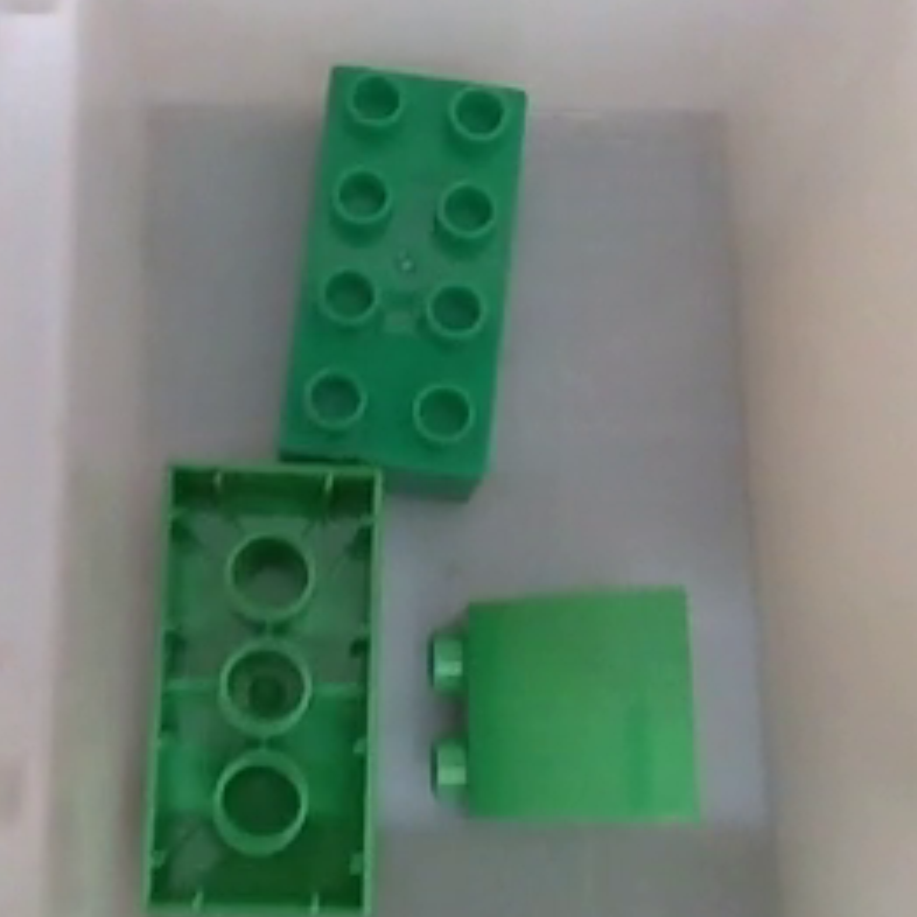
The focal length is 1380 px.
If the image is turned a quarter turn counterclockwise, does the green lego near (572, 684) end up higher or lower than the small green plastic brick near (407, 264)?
higher
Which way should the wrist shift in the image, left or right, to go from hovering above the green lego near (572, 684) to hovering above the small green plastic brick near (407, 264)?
left
